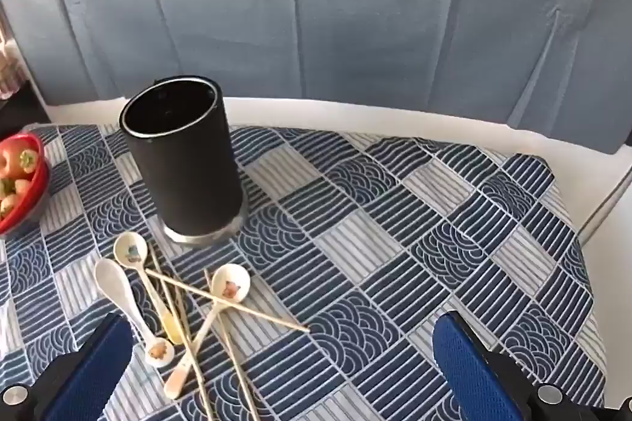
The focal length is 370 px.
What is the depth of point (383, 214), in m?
0.437
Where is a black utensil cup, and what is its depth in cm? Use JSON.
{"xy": [186, 174], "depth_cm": 35.1}
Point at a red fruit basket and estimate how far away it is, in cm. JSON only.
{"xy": [28, 209], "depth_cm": 42.3}
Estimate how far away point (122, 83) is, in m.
0.617
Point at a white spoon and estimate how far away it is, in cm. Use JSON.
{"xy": [112, 280], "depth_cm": 39.1}
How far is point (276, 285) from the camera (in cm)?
39.0
